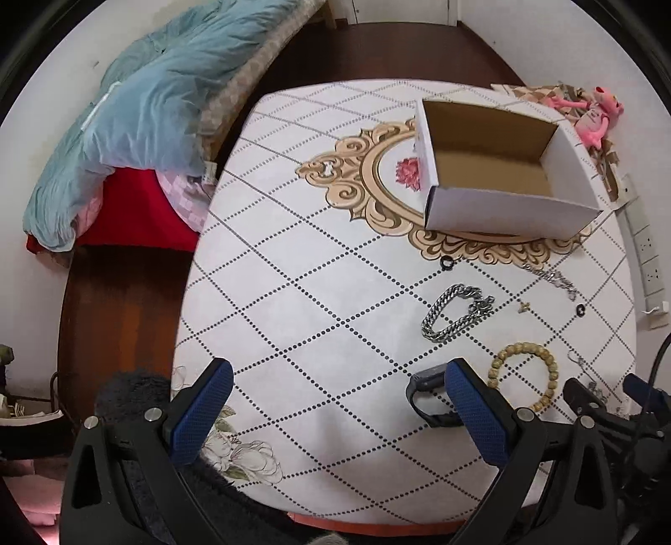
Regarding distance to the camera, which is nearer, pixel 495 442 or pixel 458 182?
pixel 495 442

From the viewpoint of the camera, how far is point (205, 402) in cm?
8.0

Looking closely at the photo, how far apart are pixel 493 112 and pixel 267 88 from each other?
4.613 ft

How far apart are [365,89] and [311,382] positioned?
0.410 m

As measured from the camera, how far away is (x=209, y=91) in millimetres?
361

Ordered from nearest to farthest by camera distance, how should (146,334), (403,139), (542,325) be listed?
1. (542,325)
2. (403,139)
3. (146,334)

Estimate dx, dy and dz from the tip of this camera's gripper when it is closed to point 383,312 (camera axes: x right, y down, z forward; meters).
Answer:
(0.040, -0.010, 0.089)

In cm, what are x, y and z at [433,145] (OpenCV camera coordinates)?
(11.2, -16.2, 25.3)

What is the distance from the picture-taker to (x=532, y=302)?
19.4 cm

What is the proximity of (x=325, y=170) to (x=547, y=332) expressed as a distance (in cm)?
29.3

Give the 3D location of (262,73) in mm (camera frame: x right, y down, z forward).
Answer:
(-209, -590, 515)

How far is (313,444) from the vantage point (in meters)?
0.197

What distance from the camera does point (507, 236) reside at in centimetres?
21.6

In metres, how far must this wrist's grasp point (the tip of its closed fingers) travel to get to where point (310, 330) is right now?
0.100

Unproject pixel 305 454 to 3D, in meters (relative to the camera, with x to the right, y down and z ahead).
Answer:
(-0.029, 0.154, 0.195)

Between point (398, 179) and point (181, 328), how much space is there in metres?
0.291

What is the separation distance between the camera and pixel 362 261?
23.7 cm

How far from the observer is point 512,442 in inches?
2.18

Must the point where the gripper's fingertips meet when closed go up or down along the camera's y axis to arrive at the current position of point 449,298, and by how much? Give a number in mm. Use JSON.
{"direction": "up", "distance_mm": 22}

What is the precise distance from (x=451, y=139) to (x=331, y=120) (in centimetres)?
16.3

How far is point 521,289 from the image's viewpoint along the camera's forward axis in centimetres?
20.0

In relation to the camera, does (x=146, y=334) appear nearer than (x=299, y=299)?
No

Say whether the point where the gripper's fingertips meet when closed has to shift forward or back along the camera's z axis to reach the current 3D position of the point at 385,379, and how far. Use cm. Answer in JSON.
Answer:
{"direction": "forward", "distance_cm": 7.3}

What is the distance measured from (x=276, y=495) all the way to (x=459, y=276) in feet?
0.906

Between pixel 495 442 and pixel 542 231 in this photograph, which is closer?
pixel 495 442

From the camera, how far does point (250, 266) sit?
0.843 ft

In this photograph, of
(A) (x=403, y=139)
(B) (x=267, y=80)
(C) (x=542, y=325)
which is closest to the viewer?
(C) (x=542, y=325)
